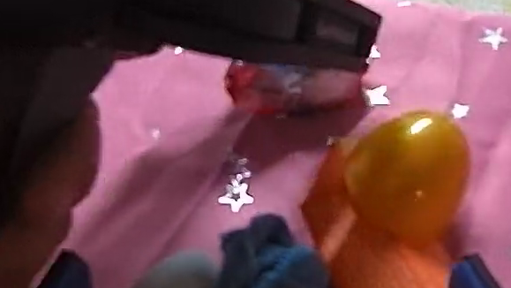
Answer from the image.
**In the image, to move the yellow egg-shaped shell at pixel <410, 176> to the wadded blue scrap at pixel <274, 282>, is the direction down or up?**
Down

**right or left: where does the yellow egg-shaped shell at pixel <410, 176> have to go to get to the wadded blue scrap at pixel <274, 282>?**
Left

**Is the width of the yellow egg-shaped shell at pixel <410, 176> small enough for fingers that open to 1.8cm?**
No

